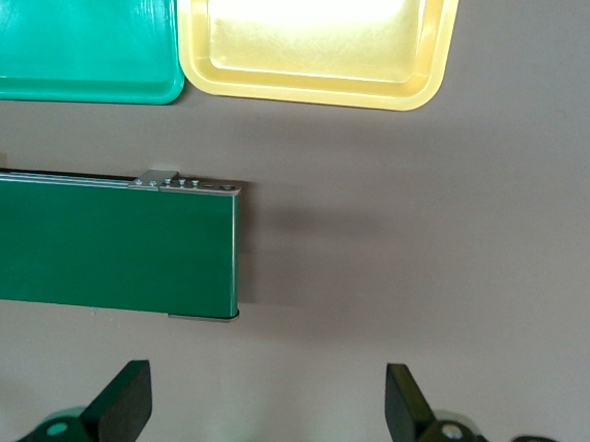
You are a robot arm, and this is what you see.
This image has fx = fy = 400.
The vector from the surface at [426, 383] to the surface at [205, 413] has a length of 340 mm.
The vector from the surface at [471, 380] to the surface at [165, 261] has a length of 454 mm.
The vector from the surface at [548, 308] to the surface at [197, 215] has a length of 461 mm.
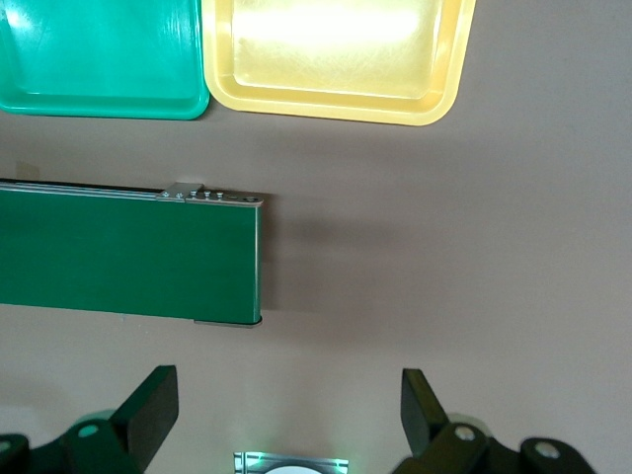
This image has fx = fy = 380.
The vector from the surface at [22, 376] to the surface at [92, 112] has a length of 466 mm.
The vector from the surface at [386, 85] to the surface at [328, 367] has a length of 398 mm.
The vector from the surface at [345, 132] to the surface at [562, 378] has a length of 482 mm.
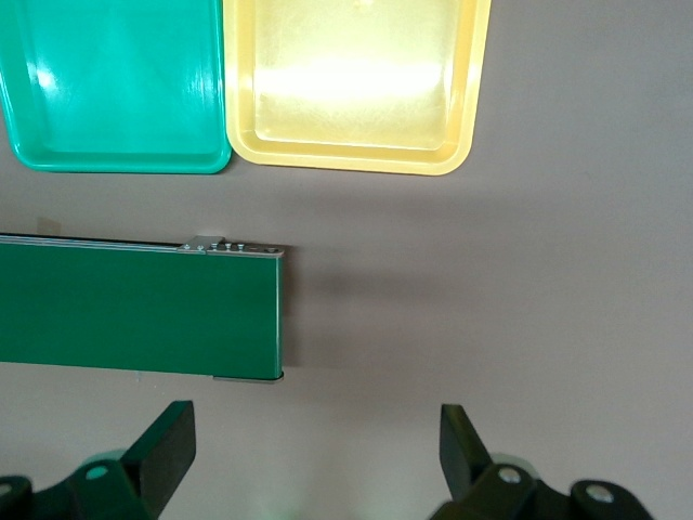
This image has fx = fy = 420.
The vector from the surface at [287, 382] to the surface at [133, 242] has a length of 272 mm.
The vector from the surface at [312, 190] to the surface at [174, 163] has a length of 158 mm.
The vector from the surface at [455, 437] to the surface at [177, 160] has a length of 450 mm.
